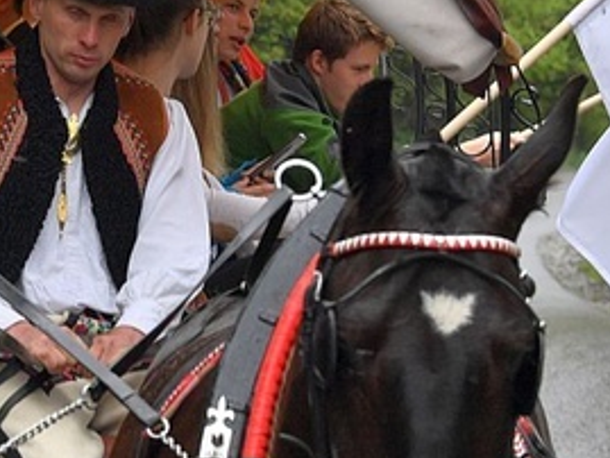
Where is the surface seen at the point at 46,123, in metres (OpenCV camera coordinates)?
(-0.63, -0.26, 6.30)

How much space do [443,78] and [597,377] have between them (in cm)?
1399

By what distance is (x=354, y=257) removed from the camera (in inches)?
182

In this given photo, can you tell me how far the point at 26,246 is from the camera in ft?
20.7

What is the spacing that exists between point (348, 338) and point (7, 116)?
2055mm

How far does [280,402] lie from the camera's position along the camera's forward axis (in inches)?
195

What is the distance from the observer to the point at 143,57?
692 centimetres

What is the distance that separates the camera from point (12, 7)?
25.6 ft

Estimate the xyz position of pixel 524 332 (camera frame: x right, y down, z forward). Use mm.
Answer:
(369, 173, 4413)

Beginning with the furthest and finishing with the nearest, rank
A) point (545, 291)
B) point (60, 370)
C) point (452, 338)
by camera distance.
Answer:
point (545, 291)
point (60, 370)
point (452, 338)

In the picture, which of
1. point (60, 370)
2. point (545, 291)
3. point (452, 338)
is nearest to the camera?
point (452, 338)

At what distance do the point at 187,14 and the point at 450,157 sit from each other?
240cm

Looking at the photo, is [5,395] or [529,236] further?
[529,236]

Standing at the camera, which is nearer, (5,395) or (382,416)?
(382,416)

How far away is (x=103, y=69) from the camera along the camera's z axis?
6483 millimetres

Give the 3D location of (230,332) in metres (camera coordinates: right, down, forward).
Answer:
(-0.17, 0.23, 5.75)

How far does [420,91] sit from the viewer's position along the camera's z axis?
254 inches

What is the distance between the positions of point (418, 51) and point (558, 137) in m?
1.14

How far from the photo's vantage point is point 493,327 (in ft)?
14.4

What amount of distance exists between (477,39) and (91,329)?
48.7 inches

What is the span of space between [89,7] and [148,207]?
525 millimetres

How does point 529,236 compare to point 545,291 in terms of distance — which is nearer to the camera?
point 545,291

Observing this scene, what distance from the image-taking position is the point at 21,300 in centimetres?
594
